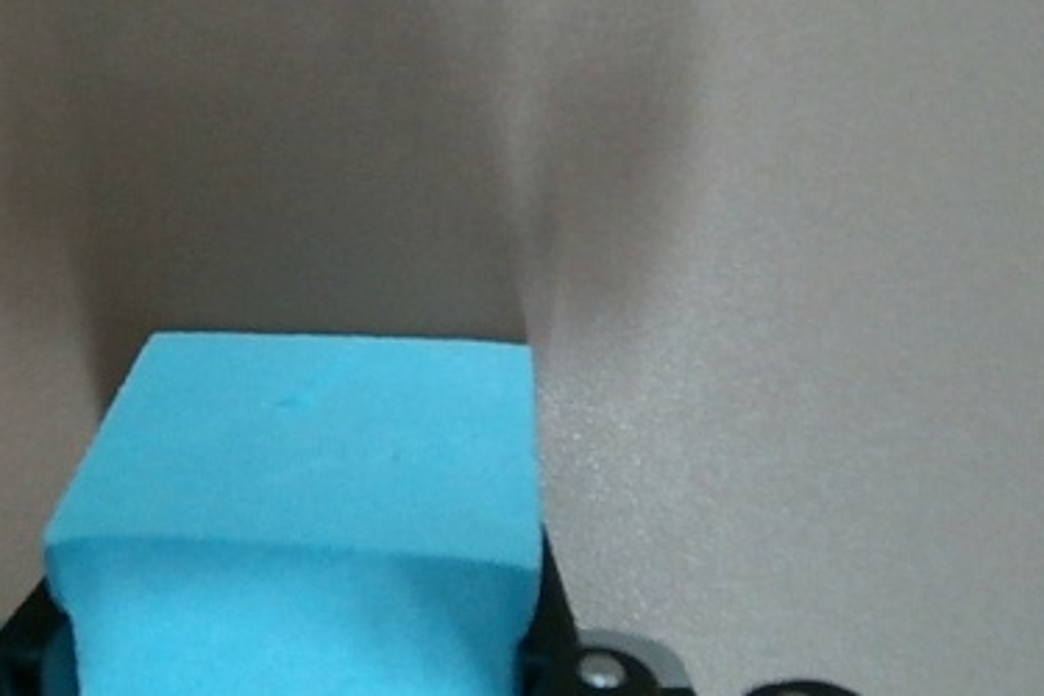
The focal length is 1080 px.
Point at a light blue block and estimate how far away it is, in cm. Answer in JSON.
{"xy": [296, 530], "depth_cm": 12.4}
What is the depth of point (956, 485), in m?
0.176
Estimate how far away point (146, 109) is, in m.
0.168
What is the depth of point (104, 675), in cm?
12.7
